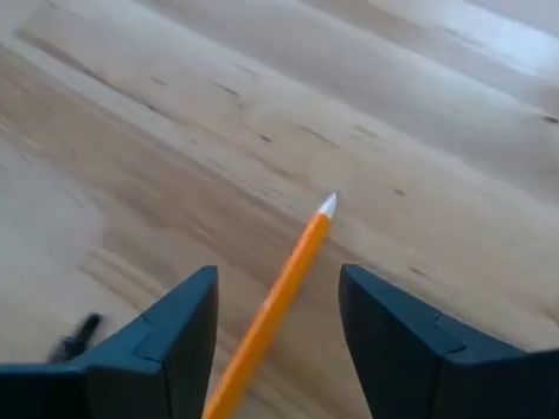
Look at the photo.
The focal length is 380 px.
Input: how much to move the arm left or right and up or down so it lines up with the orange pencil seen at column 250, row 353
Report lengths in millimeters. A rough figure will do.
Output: 7 to the left; 37 down
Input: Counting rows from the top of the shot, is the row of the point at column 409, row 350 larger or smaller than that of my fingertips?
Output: larger
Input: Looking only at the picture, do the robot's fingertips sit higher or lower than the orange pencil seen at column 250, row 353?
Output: higher
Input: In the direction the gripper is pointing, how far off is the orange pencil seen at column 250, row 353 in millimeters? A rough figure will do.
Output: 12
